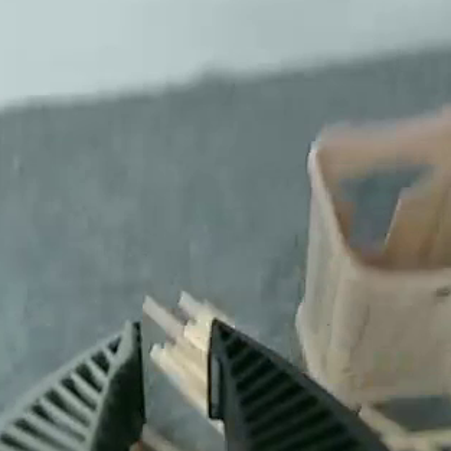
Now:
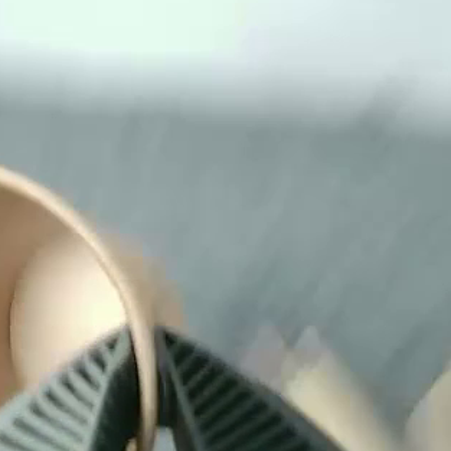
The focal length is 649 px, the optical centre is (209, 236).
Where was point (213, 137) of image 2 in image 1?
[73, 146]
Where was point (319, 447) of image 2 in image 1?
on the gripper
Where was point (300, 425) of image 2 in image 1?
on the gripper
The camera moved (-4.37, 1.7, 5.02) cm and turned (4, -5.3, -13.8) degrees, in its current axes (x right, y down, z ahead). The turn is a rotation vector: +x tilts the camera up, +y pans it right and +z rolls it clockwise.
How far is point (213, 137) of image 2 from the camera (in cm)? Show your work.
In image 1: (73, 146)
Lens distortion: small
Corrected for the turn = (73, 146) rotated by (-4, 5.3, 13.8) degrees = (154, 170)
Disparity in x = 154 - 213 = -59 px
Pixels from centre = 154 - 209 = -55 px
Depth = (focal length * move right - pixels from centre * move ahead) / disparity = (649 * (-4.37) - (-55) * 5.02) / (-59) = (-2836.13 - (-276.1)) / (-59) = -2560.03 / (-59) = 43.4 cm
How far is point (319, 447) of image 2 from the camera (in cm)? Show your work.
In image 1: it moves with the camera, so can't triangulate
Estimated depth ~ 9.3 cm
